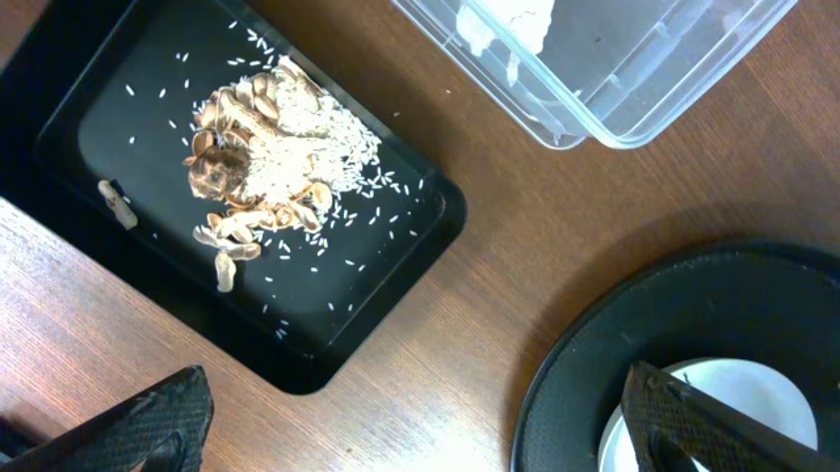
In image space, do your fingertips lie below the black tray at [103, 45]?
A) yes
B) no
A

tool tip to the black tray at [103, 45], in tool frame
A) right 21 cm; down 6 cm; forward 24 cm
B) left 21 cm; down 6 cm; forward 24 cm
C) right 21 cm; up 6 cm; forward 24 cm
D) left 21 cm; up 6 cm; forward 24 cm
D

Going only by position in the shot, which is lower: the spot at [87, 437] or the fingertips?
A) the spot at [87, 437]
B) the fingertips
A

